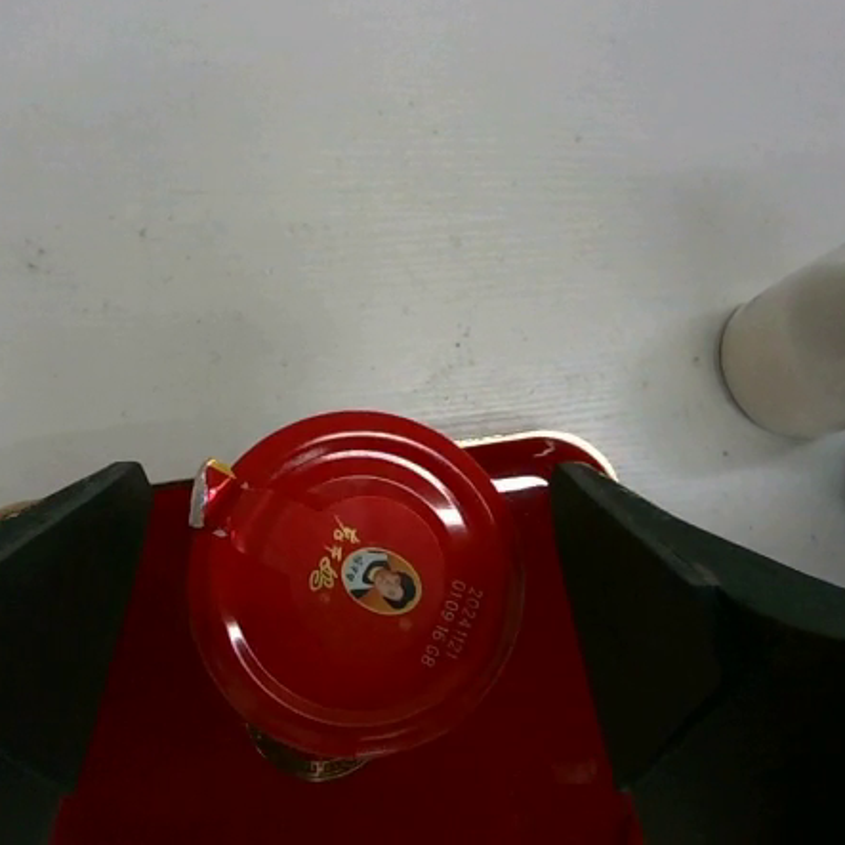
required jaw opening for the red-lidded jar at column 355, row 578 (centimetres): 6.6
